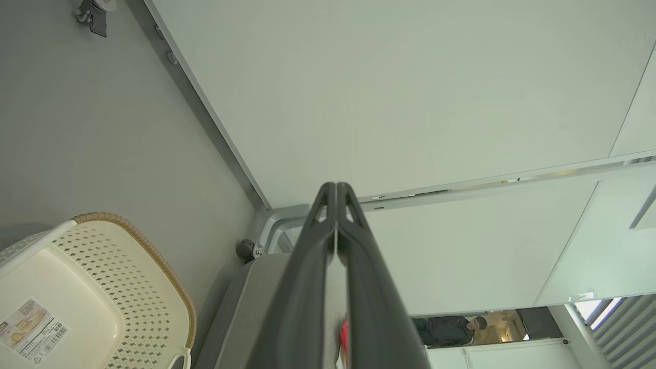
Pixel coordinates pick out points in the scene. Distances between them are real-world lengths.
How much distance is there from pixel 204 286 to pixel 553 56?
1.042 m

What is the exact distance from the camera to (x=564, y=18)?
1.686 ft

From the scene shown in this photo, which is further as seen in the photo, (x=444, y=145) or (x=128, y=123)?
(x=444, y=145)

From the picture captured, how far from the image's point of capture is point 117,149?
1.659 feet

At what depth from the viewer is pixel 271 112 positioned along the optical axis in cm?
70.8

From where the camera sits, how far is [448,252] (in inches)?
41.03

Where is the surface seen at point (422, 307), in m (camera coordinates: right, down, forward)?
(0.513, 0.710, 1.353)

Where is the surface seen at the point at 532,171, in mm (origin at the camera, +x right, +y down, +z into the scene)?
(641, -18, 772)

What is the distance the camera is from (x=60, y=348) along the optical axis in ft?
1.149

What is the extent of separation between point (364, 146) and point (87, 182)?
25.27 inches

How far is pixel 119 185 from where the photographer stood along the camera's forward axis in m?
0.498

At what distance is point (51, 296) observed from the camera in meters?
0.354

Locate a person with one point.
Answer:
(450, 328)

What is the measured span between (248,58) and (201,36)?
0.120 meters

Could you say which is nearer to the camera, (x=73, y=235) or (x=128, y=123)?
(x=73, y=235)

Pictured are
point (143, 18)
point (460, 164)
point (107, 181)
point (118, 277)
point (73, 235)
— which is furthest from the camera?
point (460, 164)

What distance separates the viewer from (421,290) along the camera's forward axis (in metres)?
1.240

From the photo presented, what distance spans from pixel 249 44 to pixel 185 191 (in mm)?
412
